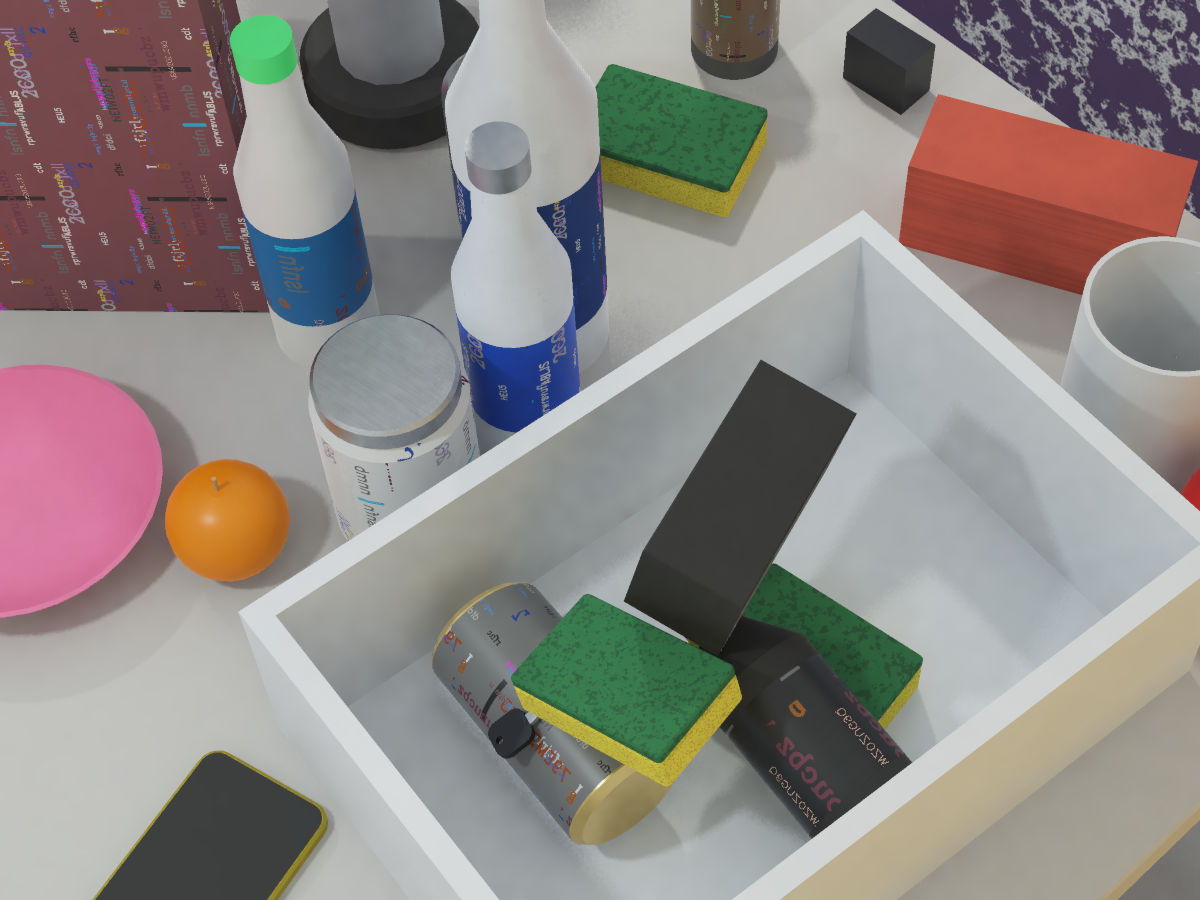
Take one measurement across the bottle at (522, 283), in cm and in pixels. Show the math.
Actual span ≈ 5.9 cm
Edges: (453, 293), (571, 276)
Apparent span = sqrt((571 - 453)^2 + (293 - 276)^2) = 119 px
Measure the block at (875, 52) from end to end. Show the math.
Actual span ≈ 6.0 cm
Edges: (846, 35), (929, 86)
Apparent span = sqrt((929 - 846)^2 + (86 - 35)^2) = 97 px
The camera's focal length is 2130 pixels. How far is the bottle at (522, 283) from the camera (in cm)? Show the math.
Distance from the camera = focal length * actual span / apparent span = 2130 * 5.9 / 119 = 105.6 cm
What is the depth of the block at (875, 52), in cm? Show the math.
Distance from the camera = focal length * actual span / apparent span = 2130 * 6.0 / 97 = 131.8 cm
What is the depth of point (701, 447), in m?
1.135
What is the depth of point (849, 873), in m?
0.932
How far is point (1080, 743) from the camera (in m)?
1.037
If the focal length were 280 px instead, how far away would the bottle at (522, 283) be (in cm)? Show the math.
Distance from the camera = focal length * actual span / apparent span = 280 * 5.9 / 119 = 13.9 cm
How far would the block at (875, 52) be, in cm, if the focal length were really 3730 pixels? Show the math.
Distance from the camera = focal length * actual span / apparent span = 3730 * 6.0 / 97 = 230.7 cm
